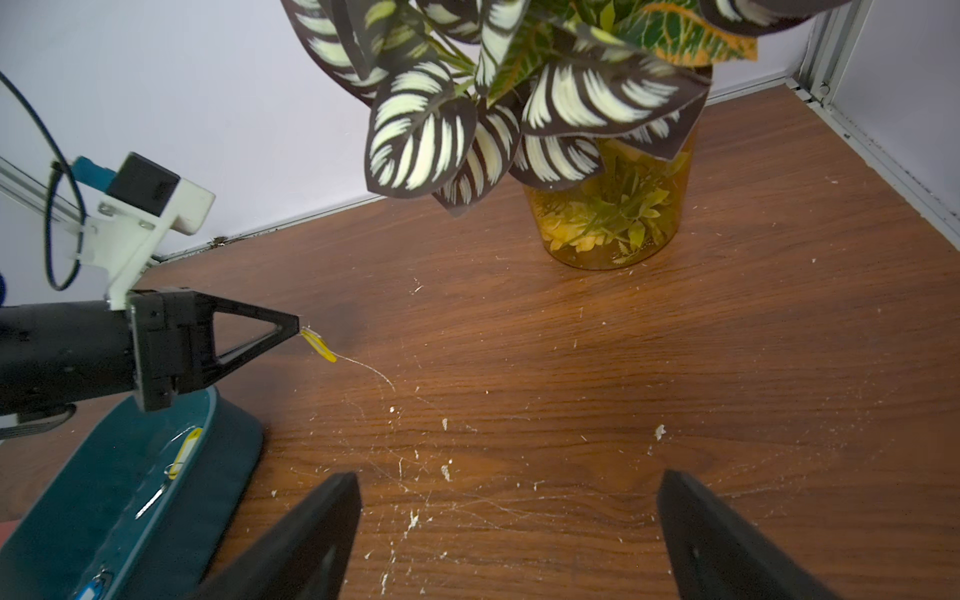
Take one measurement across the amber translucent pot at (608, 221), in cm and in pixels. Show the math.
Physical size ≈ 13.0 cm
Opposite edges: (530, 207), (683, 200)
Apparent size = √((683 − 530)² + (207 − 200)²) = 153 px
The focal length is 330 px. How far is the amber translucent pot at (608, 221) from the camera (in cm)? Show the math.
Distance = focal length × physical size / apparent size = 330 × 13.0 / 153 = 28.0 cm
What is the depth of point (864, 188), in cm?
28.7
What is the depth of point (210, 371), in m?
0.244
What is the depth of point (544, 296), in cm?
33.1
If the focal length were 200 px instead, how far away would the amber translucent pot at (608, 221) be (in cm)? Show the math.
Distance = focal length × physical size / apparent size = 200 × 13.0 / 153 = 17.0 cm
